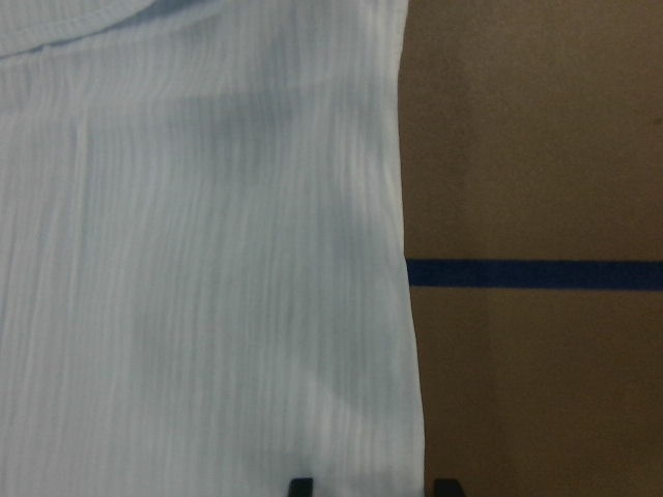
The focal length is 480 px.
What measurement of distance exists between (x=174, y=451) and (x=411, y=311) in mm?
103

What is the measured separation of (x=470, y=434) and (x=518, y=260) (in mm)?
63

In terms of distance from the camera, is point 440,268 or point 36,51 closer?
point 440,268

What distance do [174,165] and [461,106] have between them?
108 mm

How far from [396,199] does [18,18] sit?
0.574 feet

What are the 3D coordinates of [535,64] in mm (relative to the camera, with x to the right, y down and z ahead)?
(70, -63, 165)

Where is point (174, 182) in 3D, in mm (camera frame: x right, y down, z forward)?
(-60, -25, 182)

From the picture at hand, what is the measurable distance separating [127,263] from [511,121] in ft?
0.49

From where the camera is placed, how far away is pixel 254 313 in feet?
0.57

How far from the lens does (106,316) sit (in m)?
0.19

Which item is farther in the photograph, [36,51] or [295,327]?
[36,51]

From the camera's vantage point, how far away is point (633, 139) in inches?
6.28

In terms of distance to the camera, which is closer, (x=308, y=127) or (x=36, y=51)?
(x=308, y=127)

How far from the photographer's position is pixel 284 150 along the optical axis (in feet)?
0.57

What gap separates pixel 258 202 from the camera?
0.18m

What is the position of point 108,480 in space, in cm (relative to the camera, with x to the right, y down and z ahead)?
(-8.7, 9.0, 18.4)

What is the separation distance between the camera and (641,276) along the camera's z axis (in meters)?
0.16

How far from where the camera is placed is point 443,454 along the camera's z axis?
0.549 feet

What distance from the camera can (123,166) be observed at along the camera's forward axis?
18.7 centimetres

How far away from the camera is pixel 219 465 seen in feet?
0.58

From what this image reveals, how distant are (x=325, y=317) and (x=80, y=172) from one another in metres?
0.11
